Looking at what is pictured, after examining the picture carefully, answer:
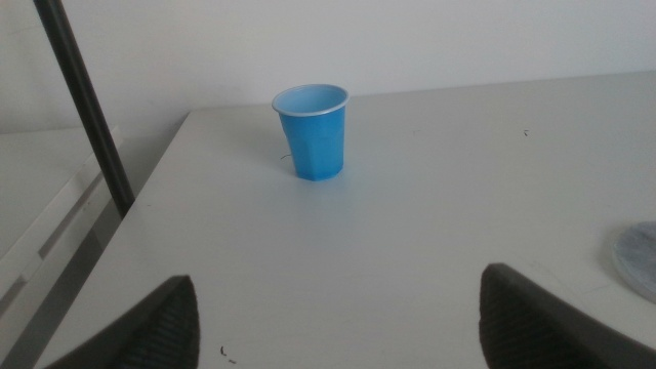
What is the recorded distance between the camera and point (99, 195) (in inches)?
21.71

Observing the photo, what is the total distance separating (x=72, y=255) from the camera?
49.4 cm

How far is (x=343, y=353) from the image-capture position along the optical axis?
27.8 centimetres

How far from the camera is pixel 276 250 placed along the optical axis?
36.9 centimetres

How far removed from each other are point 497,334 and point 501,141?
40.9cm

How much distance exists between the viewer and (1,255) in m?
0.39

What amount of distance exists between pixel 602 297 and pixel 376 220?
0.554ft

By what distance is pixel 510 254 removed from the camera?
33.7cm

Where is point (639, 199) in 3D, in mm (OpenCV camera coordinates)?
(249, 10, 379)

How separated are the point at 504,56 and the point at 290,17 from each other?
0.28m

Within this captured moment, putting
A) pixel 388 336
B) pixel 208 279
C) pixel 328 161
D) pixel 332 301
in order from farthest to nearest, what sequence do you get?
1. pixel 328 161
2. pixel 208 279
3. pixel 332 301
4. pixel 388 336

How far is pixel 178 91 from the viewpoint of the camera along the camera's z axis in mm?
632

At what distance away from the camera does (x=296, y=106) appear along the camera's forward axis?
460 mm

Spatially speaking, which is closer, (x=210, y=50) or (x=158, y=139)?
(x=210, y=50)

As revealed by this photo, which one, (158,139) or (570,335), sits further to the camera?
(158,139)

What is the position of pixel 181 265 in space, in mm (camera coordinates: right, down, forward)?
(-118, 62, 364)

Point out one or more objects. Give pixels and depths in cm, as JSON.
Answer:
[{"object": "dark rod", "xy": [88, 103], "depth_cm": 42.3}, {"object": "cup", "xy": [312, 130], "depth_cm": 41.5}]

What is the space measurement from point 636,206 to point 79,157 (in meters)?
0.57
